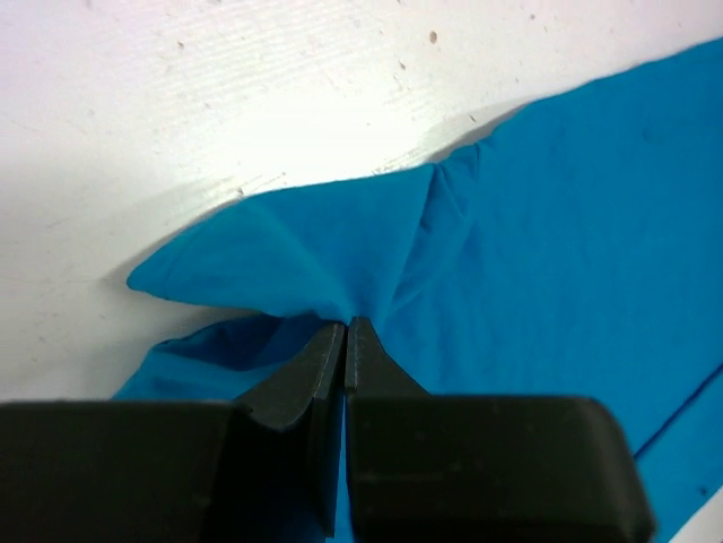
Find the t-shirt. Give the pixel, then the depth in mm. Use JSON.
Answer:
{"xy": [542, 226], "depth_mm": 265}

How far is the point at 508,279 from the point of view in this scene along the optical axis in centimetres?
25.7

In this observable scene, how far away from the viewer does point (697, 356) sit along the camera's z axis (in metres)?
0.346

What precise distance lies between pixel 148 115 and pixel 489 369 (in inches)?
8.37

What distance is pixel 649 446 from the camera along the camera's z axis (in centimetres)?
33.2

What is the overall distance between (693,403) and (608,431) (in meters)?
0.407

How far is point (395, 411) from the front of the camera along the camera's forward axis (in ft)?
0.112

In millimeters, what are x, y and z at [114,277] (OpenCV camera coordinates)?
(-102, 0, 179)

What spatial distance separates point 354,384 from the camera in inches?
3.47

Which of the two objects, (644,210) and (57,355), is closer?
(57,355)

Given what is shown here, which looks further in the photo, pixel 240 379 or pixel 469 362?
pixel 469 362

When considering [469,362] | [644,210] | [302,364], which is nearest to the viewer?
[302,364]

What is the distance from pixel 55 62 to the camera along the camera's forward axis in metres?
0.164

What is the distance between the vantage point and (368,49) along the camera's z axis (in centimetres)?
21.4

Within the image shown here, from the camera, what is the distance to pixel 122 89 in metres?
0.174

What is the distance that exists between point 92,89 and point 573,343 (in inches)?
11.46

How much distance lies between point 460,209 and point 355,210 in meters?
0.060

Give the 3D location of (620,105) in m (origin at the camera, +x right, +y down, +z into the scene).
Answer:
(0.166, -0.111, 0.283)
